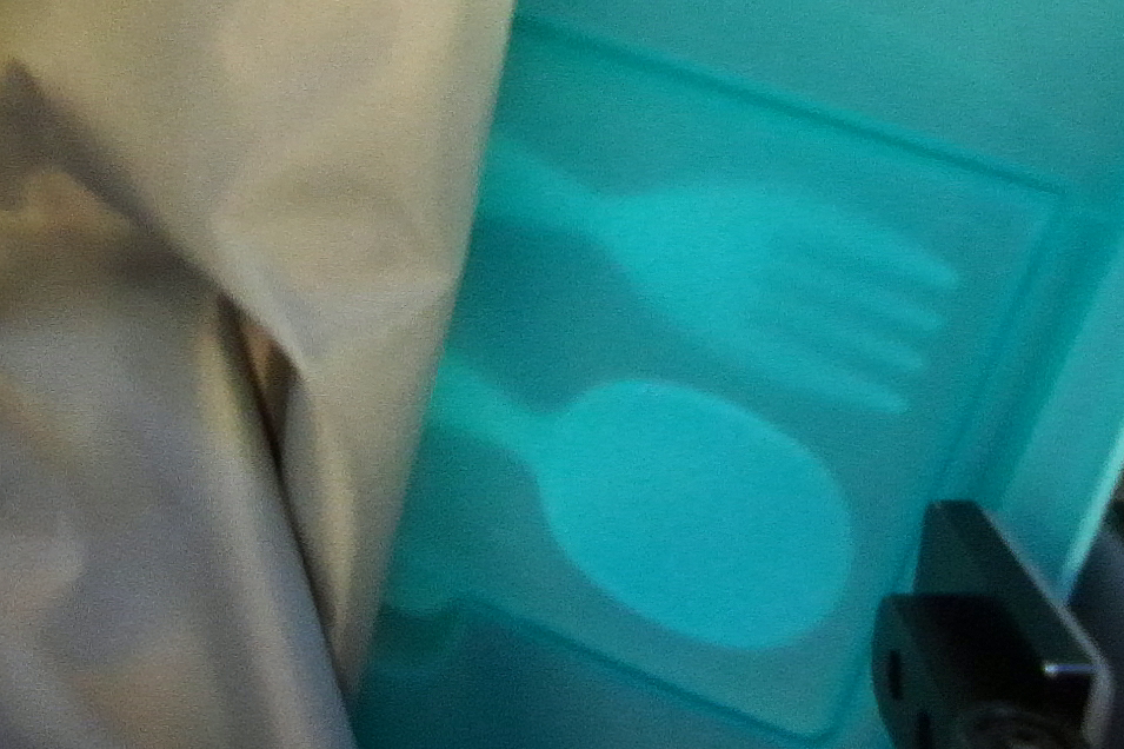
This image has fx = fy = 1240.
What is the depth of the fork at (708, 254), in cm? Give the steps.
Actual size ≈ 2.2 cm
Edges: (677, 325), (741, 182)
Size in the image = √((741 − 677)² + (325 − 182)²) = 157 px
Depth = focal length × actual size ÷ size in the image = 1240 × 2.2 ÷ 157 = 17.4 cm
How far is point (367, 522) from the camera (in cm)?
19.8
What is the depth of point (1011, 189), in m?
0.162
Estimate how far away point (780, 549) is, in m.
0.180
